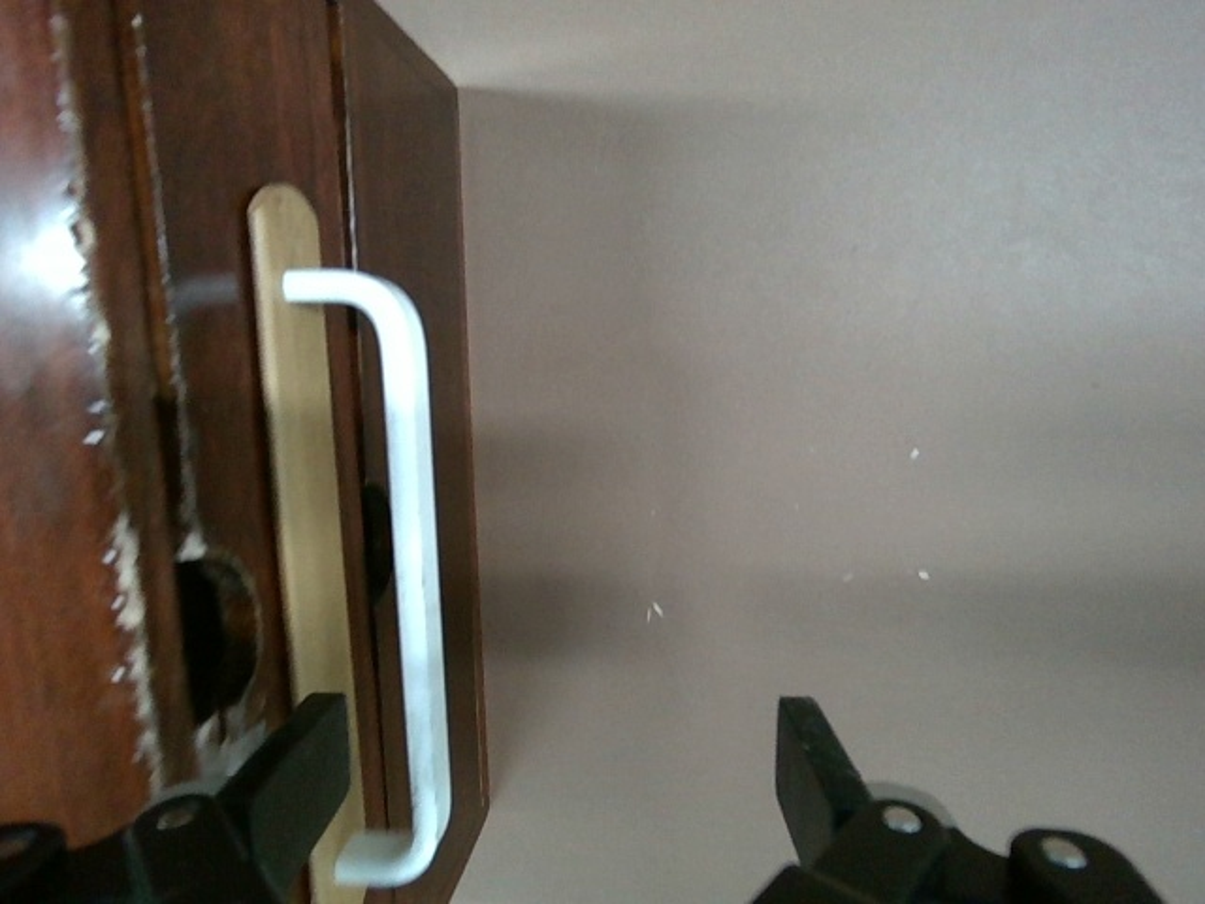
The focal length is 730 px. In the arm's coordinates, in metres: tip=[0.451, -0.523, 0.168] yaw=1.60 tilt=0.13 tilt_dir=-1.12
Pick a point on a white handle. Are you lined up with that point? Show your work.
White handle: at (411, 565)
Where the gripper would land: (632, 540)
Error right in the image ≈ -0.042 m
Error up in the image ≈ 0.033 m, ignoring height (the point only appears below the landing spot because of the viewpoint)
Image right, in the arm's axes = (cos(yaw), sin(yaw)) = (cos(1.60), sin(1.60)) = (-0.029, 1.000)
Image up, in the arm's axes = (-sin(yaw), cos(yaw)) = (-1.000, -0.029)
Move = error right · image right + error up · image up = -0.042 · (-0.029, 1.000) + 0.033 · (-1.000, -0.029) = (-0.032, -0.043) m
Goal = tip + move = (0.451, -0.523) + (-0.032, -0.043) = (0.419, -0.566) m
Distance to move = √((-0.032)² + (-0.043)²) = 0.054 m
Lined up (within 0.02 m)? 0.054 ≥ 0.02, so no
